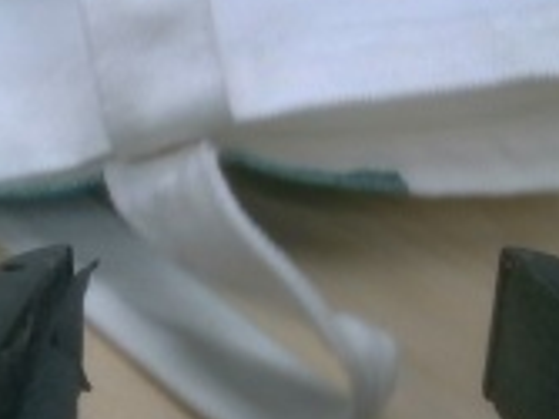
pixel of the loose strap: (246, 330)
